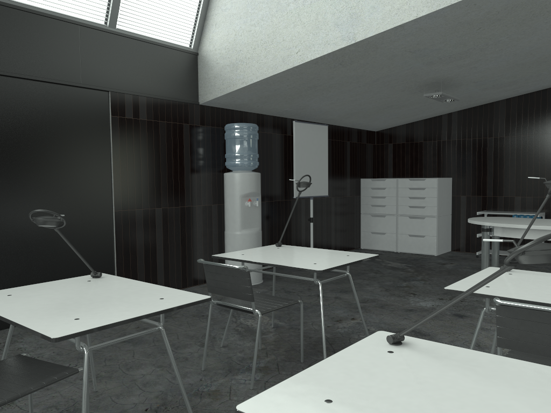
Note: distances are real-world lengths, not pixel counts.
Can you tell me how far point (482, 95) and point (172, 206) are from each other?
176 inches

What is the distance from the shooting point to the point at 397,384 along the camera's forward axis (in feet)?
3.90

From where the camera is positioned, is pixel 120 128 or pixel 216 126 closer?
pixel 120 128

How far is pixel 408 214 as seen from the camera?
7442 mm

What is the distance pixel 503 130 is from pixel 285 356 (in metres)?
5.45

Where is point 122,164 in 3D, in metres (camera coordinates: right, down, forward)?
(-1.43, -0.40, 4.49)

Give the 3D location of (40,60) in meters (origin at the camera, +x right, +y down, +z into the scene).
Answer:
(-1.92, -1.19, 3.90)

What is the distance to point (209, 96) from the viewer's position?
16.7ft

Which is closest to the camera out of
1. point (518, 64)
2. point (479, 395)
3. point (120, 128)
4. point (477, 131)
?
point (479, 395)

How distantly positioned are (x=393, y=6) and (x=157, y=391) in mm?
3243

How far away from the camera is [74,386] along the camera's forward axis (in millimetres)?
2719

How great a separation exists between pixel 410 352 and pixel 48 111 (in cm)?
364

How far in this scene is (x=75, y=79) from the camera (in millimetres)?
4125

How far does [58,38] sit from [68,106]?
57cm

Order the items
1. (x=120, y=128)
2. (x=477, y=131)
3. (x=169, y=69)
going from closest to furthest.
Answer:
1. (x=120, y=128)
2. (x=169, y=69)
3. (x=477, y=131)

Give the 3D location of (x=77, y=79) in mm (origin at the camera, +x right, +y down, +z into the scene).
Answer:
(-1718, -1098, 4134)

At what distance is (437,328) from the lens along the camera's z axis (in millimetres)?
3689

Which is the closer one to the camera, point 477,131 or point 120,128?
point 120,128

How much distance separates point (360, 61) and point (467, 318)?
97.4 inches

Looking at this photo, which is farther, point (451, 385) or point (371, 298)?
point (371, 298)

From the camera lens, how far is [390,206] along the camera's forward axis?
753cm

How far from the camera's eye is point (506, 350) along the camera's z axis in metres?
3.22

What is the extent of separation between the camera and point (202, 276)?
17.4 feet
